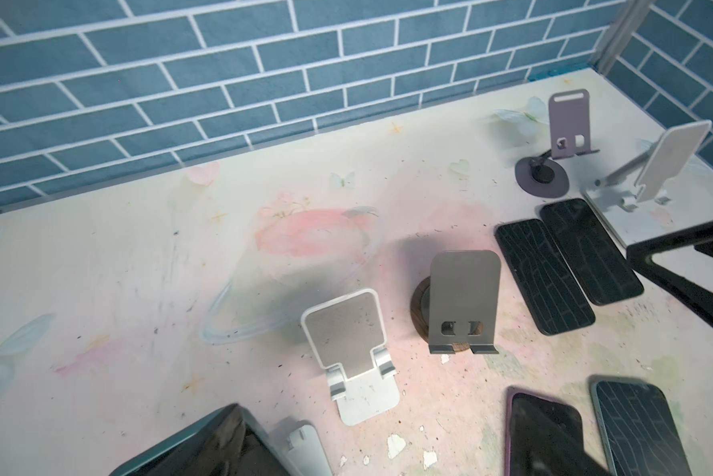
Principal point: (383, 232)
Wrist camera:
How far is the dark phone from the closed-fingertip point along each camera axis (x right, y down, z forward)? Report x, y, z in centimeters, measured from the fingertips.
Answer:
(-4.7, -0.1, -2.3)
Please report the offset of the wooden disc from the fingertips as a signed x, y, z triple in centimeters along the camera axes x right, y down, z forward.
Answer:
(4.9, 1.6, 22.8)
